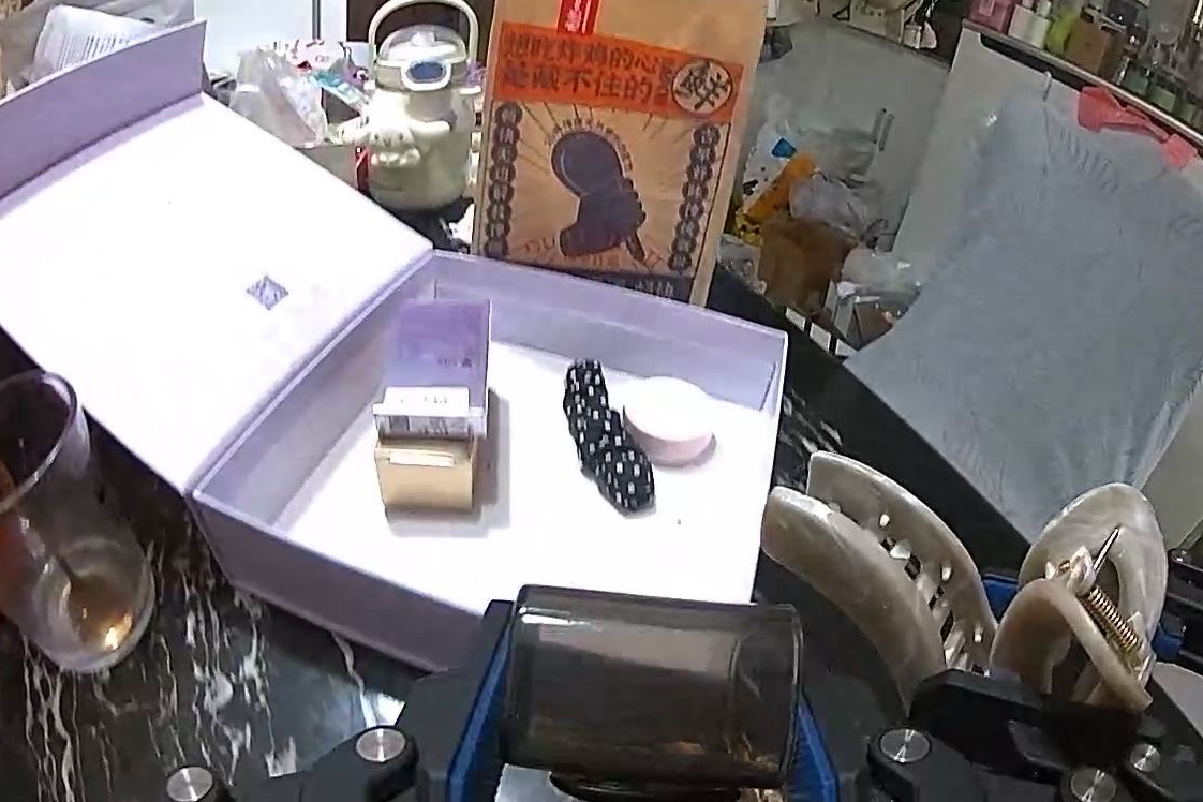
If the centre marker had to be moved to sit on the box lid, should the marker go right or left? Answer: left
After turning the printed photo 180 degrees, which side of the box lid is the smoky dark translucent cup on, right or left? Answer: left
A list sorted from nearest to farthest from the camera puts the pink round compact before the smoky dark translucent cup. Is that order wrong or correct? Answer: wrong
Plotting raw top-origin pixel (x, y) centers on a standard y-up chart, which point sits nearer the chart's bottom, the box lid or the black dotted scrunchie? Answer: the box lid
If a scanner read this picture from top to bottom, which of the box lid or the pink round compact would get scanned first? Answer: the box lid
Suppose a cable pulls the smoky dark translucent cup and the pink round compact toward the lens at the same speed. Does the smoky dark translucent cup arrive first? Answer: yes
